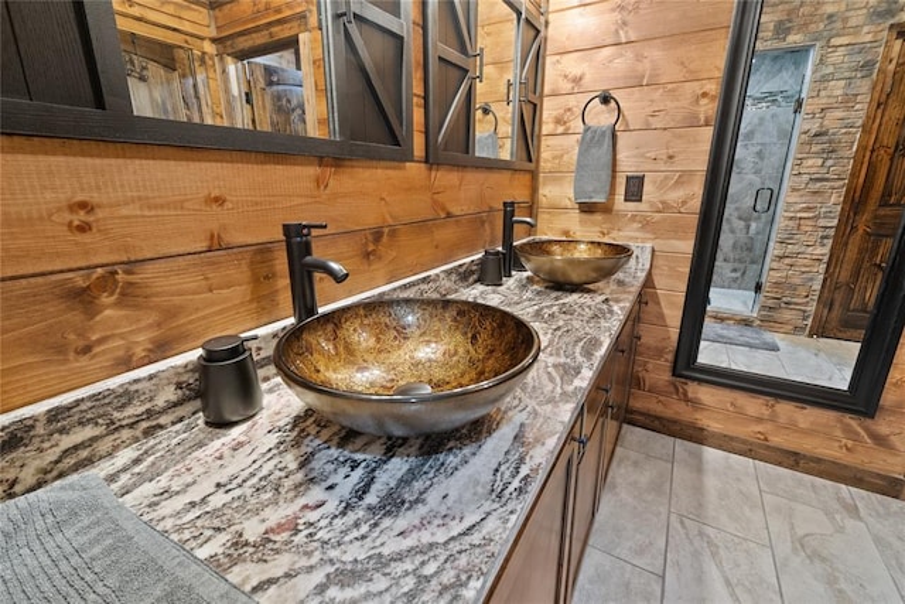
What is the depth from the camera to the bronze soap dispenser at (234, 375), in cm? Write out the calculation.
Edges: (230, 335), (230, 425)
True size parallel to the image plane: about 13.6 cm
Size in pixels = 425 - 335 = 90 px
Focal length: about 400 px
Distance = focal length * true size / size in pixels = 400 * 13.6 / 90 = 60.4 cm
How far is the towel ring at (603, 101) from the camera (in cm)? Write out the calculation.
Edges: (581, 111), (622, 111)
True size parallel to the image plane: about 17.6 cm
Size in pixels = 622 - 581 = 41 px
Distance = focal length * true size / size in pixels = 400 * 17.6 / 41 = 171.7 cm
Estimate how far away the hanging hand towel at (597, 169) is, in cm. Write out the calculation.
Edges: (597, 125), (590, 204)
True size parallel to the image plane: about 34.9 cm
Size in pixels = sqrt((597 - 590)^2 + (204 - 125)^2) = 79 px
Distance = focal length * true size / size in pixels = 400 * 34.9 / 79 = 176.7 cm
